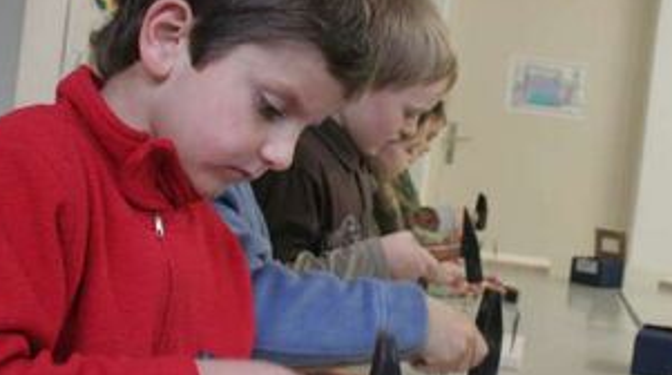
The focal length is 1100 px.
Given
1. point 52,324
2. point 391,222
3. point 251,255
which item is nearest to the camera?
point 52,324

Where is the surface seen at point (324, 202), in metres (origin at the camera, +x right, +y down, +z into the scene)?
(-0.02, 0.03, 2.03)

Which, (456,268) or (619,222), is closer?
(456,268)

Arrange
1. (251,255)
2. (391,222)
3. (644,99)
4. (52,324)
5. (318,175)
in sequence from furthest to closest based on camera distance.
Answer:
(644,99) > (391,222) > (318,175) > (251,255) > (52,324)

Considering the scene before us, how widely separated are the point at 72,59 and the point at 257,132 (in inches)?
105

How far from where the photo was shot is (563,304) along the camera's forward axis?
3.06 meters

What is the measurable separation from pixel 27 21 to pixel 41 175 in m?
2.37

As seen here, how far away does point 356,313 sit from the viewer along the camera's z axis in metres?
1.38

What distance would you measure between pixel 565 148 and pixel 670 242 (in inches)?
30.4

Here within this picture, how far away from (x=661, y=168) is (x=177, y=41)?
196 inches

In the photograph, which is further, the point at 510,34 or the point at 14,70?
the point at 510,34

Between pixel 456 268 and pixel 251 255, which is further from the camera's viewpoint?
pixel 456 268

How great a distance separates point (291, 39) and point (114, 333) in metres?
0.30

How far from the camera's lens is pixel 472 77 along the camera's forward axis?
6.01 m

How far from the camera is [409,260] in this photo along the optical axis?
2.00m

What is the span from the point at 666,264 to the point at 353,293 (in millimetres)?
4584

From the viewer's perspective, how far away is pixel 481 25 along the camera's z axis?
596 centimetres

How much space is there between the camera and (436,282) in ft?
7.32

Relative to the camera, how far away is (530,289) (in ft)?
11.0

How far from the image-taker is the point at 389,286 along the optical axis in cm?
144

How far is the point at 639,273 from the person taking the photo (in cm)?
462

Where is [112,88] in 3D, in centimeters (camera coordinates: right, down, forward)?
(-21, -9, 106)

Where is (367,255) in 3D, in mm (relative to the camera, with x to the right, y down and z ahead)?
(57, 119, 1948)
